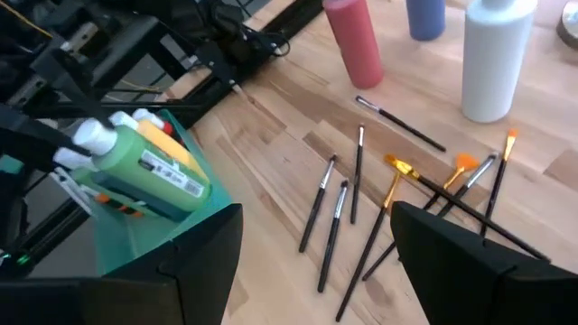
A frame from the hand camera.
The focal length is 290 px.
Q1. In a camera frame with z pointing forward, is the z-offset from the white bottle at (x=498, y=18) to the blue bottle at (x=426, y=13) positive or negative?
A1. positive

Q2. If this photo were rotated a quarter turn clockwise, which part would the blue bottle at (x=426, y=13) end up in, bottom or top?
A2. bottom

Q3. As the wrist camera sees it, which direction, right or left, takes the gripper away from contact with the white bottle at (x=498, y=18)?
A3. left

